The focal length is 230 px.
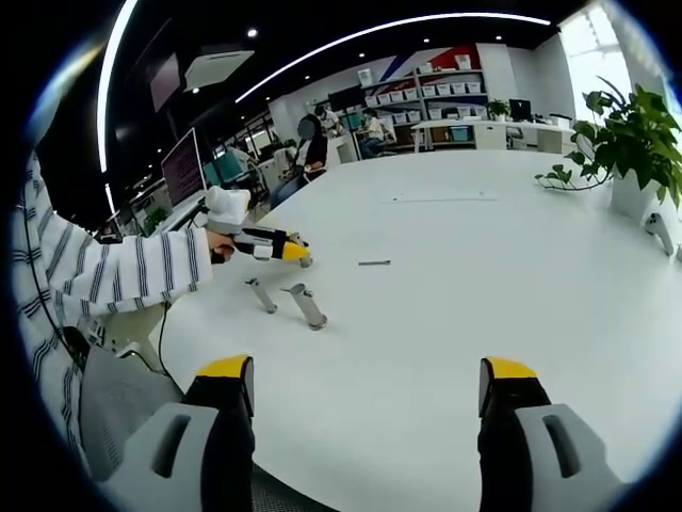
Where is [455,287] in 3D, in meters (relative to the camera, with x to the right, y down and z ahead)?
(0.131, 0.034, 0.273)

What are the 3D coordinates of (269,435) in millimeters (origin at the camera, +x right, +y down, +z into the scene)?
(-90, 181, 171)

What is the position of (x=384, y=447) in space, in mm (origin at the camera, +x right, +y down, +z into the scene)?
(25, 161, 146)

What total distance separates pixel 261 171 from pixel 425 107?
12.503ft

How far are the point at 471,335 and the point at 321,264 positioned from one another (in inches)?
10.99

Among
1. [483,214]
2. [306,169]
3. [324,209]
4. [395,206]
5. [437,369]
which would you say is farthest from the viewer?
[306,169]

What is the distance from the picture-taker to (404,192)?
0.585 metres

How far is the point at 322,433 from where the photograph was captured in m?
0.168

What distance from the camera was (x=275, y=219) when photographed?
69.7 cm

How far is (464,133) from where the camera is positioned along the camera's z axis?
389.4 cm

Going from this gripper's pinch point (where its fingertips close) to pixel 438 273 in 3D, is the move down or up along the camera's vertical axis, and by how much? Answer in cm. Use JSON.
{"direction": "up", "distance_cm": 4.5}

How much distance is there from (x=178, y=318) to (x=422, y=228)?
56.7cm

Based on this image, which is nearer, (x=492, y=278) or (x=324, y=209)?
(x=492, y=278)

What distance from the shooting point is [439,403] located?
166mm

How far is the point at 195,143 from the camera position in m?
0.525

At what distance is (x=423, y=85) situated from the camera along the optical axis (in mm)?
3733

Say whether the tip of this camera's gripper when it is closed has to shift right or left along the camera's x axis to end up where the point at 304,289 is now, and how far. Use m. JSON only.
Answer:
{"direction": "left", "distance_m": 0.062}

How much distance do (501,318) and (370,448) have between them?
194mm

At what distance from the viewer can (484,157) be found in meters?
0.730

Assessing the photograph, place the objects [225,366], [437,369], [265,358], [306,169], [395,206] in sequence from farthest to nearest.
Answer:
[306,169] > [395,206] > [265,358] > [437,369] > [225,366]

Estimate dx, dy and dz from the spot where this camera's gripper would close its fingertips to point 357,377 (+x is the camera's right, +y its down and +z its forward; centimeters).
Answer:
(-0.2, 5.8, 8.8)

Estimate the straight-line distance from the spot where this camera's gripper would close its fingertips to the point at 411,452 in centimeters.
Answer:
10.9

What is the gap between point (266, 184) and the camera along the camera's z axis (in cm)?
403.2

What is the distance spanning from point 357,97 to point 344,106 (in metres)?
0.278

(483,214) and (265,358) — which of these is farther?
(483,214)

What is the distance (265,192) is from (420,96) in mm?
3994

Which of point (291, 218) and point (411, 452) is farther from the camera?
point (291, 218)
